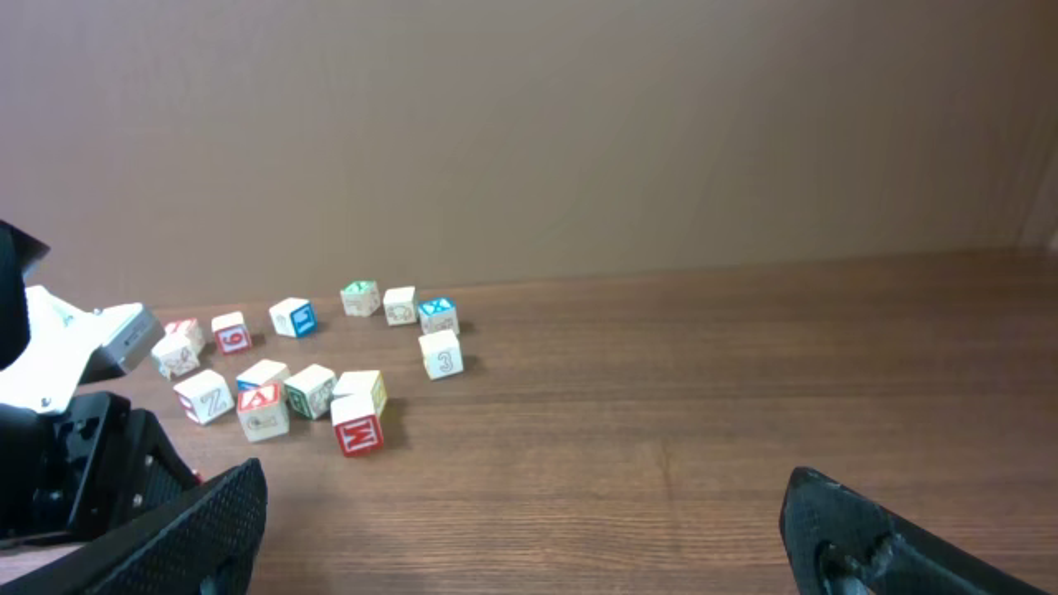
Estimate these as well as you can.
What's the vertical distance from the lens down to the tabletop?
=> Roughly 257 mm.
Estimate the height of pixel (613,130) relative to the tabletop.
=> Roughly 164 mm.
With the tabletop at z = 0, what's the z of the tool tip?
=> Roughly 185 mm.
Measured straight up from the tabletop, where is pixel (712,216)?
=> Roughly 60 mm.
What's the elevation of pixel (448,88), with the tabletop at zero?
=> Roughly 220 mm.
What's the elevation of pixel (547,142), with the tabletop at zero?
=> Roughly 157 mm.
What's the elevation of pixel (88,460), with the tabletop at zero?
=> Roughly 103 mm.
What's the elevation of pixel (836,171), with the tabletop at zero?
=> Roughly 101 mm.
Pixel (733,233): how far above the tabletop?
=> Roughly 38 mm.
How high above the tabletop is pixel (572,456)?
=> Roughly 0 mm.
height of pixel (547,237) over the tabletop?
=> Roughly 50 mm.
